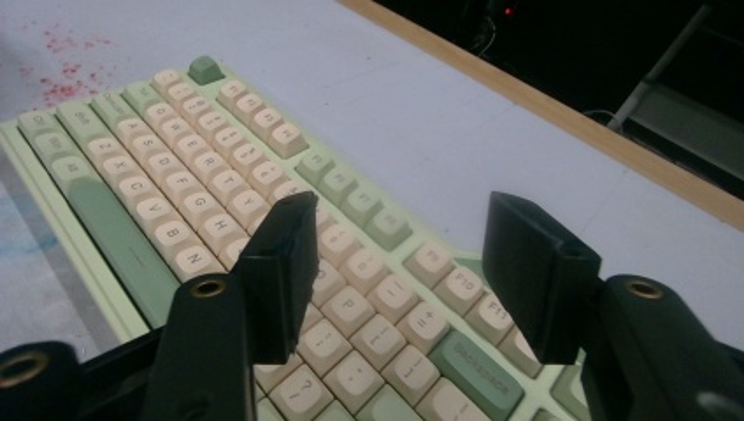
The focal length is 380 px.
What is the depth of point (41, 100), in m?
0.266
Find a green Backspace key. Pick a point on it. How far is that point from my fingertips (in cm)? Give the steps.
Where the fingertips would meet: at (401, 232), depth ≈ 11.2 cm
Green Backspace key: at (478, 374), depth ≈ 15.2 cm
Ahead = object depth - fingertip depth = 15.2 - 11.2 = 4.0 cm
Right of the fingertips ≈ 3.4 cm
Down from the fingertips ≈ 5.9 cm
Straight-line distance = sqrt(ahead^2 + right^2 + down^2) = sqrt(4.0^2 + 3.4^2 + 5.9^2) = 7.9 cm
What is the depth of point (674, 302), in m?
0.065
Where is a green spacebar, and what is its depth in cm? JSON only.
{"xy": [109, 237], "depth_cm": 17.2}
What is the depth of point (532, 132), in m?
0.353
